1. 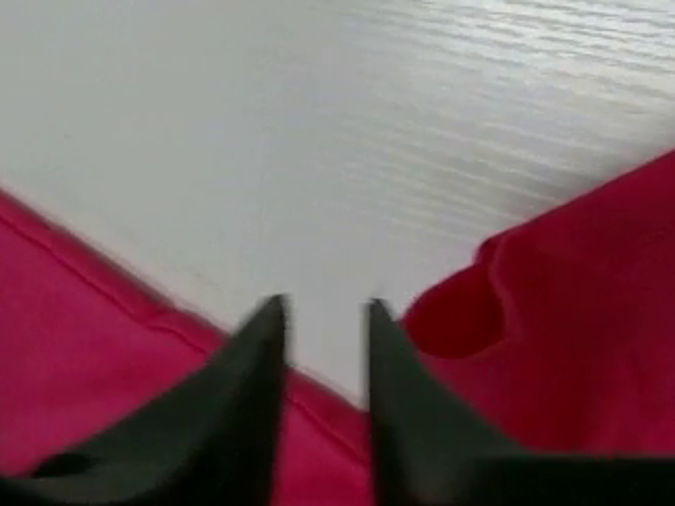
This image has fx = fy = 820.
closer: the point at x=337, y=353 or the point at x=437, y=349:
The point at x=437, y=349.
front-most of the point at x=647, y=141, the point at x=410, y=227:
The point at x=647, y=141.
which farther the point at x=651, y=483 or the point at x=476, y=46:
The point at x=476, y=46.
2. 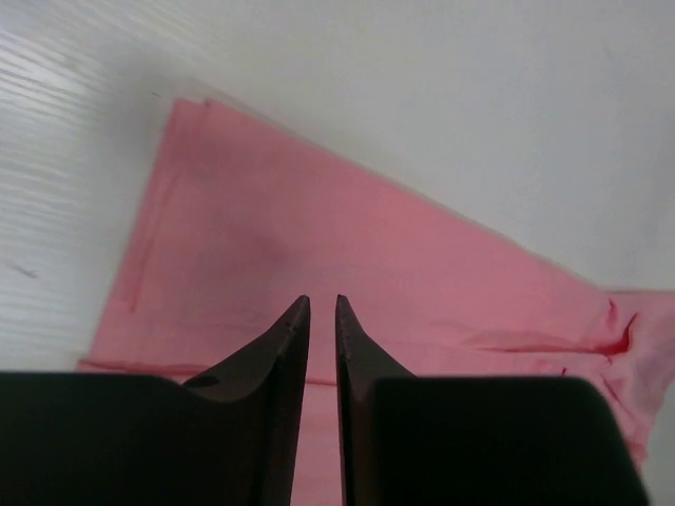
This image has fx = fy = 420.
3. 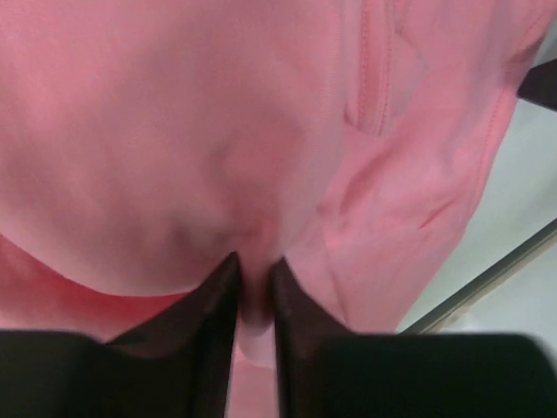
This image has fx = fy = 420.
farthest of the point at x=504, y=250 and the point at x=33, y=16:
The point at x=504, y=250.
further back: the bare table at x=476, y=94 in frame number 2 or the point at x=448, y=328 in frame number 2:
The point at x=448, y=328 in frame number 2.
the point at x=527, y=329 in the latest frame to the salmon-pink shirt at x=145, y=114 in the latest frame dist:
0.309 m.
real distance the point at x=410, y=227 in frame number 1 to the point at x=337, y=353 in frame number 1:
0.052 m.
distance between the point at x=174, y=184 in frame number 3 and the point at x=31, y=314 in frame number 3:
0.071 m.
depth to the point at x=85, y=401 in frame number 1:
0.340 m.
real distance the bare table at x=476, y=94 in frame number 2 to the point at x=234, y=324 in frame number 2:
0.195 m.
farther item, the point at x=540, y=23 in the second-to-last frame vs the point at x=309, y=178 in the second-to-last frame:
The point at x=540, y=23 in the second-to-last frame.
